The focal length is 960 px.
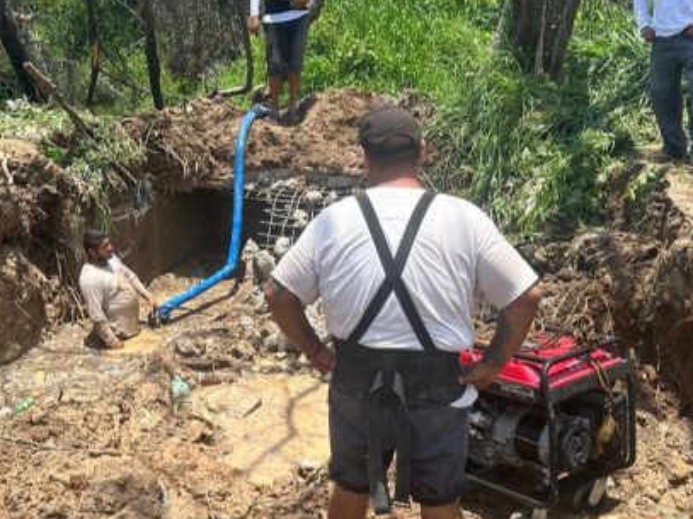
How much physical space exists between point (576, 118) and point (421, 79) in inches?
89.6

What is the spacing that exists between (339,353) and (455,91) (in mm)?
5242

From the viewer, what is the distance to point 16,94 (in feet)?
35.0

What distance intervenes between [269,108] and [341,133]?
759 mm

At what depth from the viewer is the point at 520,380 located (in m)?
4.36

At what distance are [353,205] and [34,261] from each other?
4.87m

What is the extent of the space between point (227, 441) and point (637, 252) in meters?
2.82

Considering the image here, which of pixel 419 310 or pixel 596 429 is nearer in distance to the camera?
pixel 419 310

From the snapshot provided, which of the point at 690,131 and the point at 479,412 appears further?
the point at 690,131

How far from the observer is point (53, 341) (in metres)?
7.47

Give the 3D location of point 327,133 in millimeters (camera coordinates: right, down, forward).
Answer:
(-178, -1168, 8925)

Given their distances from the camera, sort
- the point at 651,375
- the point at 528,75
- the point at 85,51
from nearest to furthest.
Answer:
the point at 651,375, the point at 528,75, the point at 85,51

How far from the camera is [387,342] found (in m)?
3.33

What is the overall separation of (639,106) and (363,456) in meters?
4.83

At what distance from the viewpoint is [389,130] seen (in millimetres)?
3409

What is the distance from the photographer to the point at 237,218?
8.52m

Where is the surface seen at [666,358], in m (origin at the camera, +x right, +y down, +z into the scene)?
(1.87, 0.58, 5.73)

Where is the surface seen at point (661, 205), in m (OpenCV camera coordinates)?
(1.97, -0.34, 6.16)

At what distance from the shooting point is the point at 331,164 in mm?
8664

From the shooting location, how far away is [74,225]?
25.3 ft

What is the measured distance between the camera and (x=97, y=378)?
665 cm

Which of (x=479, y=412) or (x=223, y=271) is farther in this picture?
(x=223, y=271)

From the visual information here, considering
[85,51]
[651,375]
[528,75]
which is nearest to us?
[651,375]
